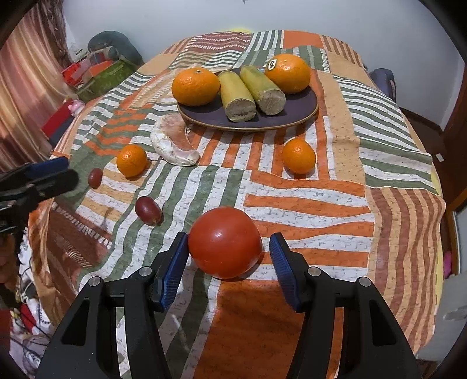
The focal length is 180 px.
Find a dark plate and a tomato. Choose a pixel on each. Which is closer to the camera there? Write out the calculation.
Dark plate: at (300, 107), depth ~ 19.4 cm
Tomato: at (224, 240), depth ~ 9.9 cm
Depths: 9.9 < 19.4
Closer: tomato
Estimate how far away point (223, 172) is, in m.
0.163
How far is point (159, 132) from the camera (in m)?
0.186
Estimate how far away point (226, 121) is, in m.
0.197
